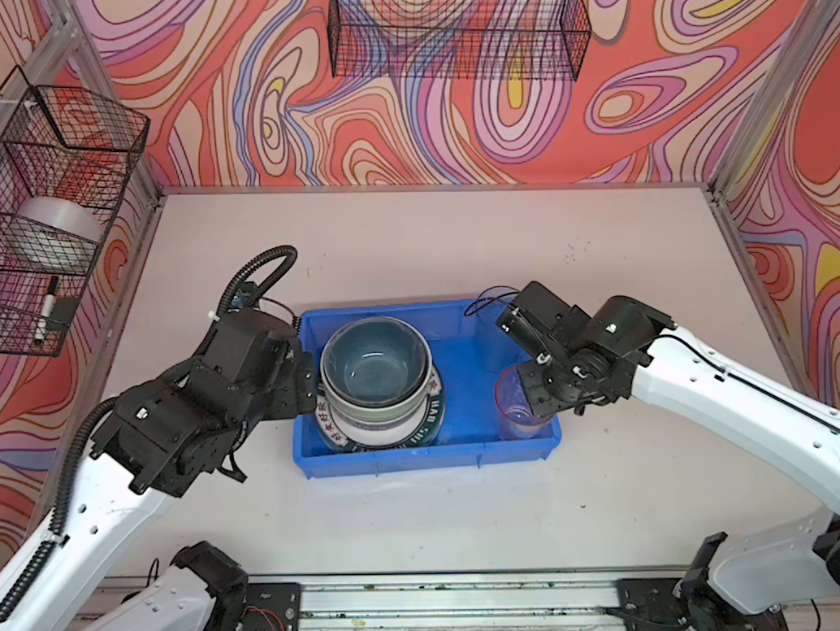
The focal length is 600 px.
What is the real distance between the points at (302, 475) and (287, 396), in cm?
24.8
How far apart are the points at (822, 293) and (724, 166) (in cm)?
36.2
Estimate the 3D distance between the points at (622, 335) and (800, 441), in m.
0.15
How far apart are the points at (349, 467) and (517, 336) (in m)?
0.35
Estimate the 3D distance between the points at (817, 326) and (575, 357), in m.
0.68
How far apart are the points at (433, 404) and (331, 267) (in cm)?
34.6
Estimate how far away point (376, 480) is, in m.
0.84
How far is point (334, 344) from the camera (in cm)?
84.4
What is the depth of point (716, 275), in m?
1.11
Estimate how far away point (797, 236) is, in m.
1.03
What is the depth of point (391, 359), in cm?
88.1
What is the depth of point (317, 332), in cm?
95.2
